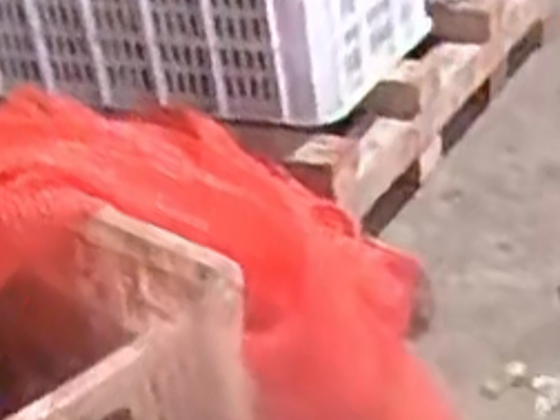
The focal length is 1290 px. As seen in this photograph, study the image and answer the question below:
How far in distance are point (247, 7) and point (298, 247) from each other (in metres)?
0.279

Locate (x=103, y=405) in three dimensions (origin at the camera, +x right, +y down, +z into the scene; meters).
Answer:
(-0.118, 0.132, 0.890)

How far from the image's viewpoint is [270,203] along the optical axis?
119.5cm

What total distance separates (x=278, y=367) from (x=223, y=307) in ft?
0.620

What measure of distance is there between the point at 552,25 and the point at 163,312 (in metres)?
1.106

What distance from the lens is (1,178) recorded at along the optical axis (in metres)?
1.051

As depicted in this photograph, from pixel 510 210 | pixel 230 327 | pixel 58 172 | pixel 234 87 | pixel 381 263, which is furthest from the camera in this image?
pixel 510 210

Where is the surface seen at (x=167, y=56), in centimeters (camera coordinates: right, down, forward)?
(-12.2, -16.7, 141.9)

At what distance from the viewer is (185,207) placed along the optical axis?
1161mm

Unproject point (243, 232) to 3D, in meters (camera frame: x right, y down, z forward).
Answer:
(-0.033, 0.020, 1.176)

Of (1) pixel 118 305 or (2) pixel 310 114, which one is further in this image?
(2) pixel 310 114

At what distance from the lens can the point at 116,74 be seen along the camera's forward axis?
147.0 centimetres

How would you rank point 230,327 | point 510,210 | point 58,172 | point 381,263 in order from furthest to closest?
point 510,210
point 381,263
point 58,172
point 230,327

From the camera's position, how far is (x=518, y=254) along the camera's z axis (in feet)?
5.112

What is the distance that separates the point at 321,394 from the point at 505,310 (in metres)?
0.289

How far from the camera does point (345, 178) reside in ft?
4.801

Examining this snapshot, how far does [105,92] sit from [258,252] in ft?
1.323

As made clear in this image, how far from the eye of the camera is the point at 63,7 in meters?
1.456

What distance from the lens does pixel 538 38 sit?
198.5 cm

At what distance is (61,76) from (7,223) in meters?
0.455

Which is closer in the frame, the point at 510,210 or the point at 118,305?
the point at 118,305

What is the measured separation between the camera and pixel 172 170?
1.160 meters

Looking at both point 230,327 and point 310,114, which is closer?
point 230,327
